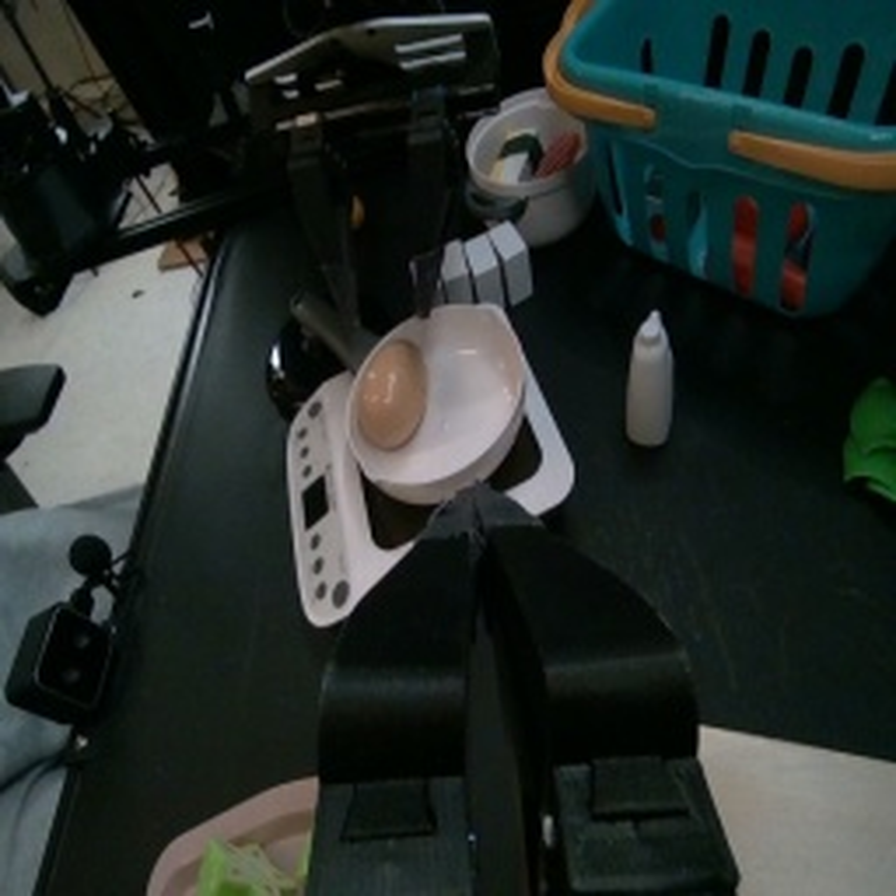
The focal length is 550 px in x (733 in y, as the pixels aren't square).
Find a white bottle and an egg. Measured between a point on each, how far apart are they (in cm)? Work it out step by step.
White bottle: pixel (652, 372), depth: about 31.7 cm
Egg: pixel (390, 407), depth: about 32.9 cm
Gap across the image: about 15.4 cm
Depth gap = 32.9 - 31.7 = 1.2 cm
Total distance = sqrt(gap across the image^2 + depth gap^2) = sqrt(15.4^2 + 1.2^2) = 15.4 cm
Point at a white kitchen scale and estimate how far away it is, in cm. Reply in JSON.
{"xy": [341, 547], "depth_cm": 33.1}
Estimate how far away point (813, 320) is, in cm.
36.9
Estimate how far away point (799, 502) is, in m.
0.31
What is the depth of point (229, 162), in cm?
70.9
